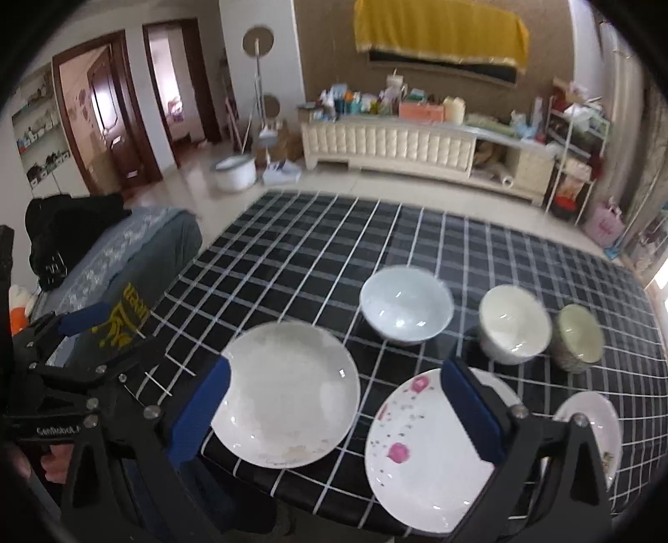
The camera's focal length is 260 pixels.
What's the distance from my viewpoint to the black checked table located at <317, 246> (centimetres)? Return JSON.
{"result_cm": 46.2}
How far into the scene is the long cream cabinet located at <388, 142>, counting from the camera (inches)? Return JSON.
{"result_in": 55.5}
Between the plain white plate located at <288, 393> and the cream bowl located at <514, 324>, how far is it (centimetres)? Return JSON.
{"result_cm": 31.8}
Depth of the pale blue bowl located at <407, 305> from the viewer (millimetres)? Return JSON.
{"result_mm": 332}
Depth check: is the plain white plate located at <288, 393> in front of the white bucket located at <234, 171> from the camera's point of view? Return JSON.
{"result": true}
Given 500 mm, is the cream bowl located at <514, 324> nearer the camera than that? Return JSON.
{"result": true}
